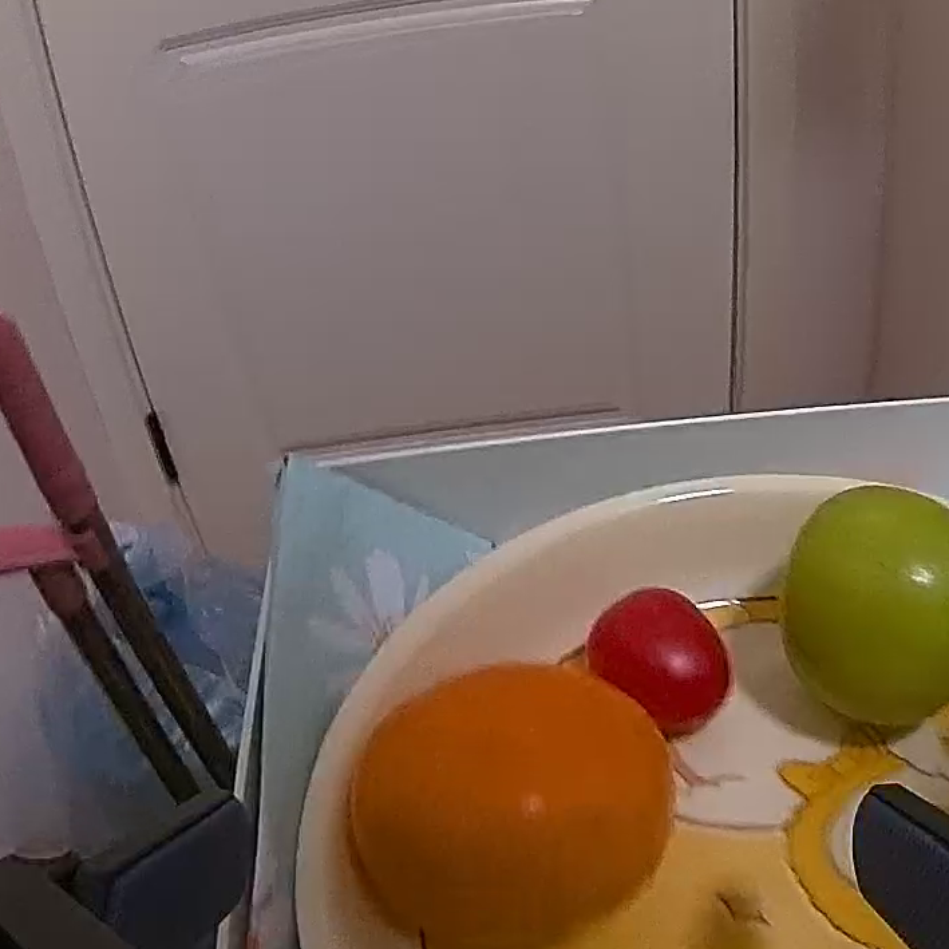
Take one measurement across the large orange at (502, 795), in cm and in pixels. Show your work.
Physical size ≈ 5.3 cm
Endpoints: (445, 681), (574, 937)
Apparent size = √((574 − 445)² + (937 − 681)²) = 287 px
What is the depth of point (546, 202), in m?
1.087
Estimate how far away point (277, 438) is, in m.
1.268
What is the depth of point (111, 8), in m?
0.870
